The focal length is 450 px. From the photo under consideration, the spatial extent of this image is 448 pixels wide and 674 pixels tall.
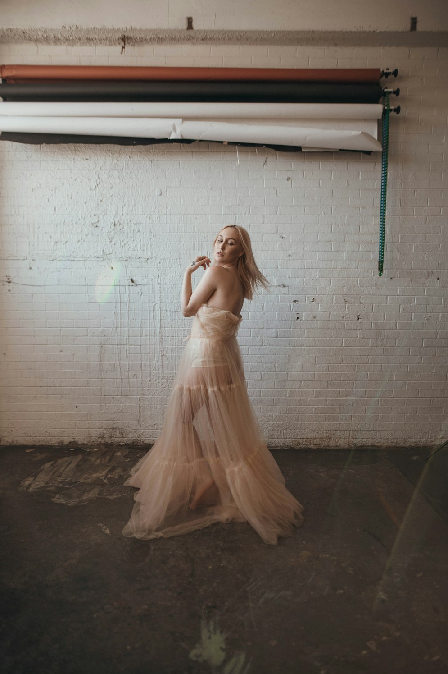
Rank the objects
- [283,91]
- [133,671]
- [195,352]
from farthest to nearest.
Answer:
[283,91]
[195,352]
[133,671]

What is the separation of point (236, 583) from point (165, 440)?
1.01 meters

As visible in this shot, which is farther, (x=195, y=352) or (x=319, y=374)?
(x=319, y=374)

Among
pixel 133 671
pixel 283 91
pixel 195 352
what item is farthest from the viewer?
pixel 283 91

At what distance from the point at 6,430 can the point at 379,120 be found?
440cm

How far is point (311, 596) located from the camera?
2.27 m

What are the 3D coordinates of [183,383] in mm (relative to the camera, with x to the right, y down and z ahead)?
(-272, 311, 3043)

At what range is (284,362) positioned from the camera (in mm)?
4176

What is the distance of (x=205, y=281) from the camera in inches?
117

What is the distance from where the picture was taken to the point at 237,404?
9.91 ft

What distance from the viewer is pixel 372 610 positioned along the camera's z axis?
2181 millimetres

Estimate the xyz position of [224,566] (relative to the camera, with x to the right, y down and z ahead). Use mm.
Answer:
(2, 1260, 2492)

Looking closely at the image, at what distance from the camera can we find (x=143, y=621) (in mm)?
2089

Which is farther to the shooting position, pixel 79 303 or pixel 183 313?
pixel 79 303

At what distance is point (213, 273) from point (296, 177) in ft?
5.27

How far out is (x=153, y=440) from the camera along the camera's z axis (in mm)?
4259

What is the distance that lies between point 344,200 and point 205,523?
290 cm

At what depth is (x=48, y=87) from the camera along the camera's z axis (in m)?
3.77

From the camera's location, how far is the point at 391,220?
405 cm

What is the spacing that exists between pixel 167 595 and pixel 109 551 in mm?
521

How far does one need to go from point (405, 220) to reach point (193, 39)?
2.41 meters

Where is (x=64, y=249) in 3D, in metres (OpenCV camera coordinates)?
(-1.45, -0.79, 4.12)

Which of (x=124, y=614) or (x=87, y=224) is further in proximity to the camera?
(x=87, y=224)
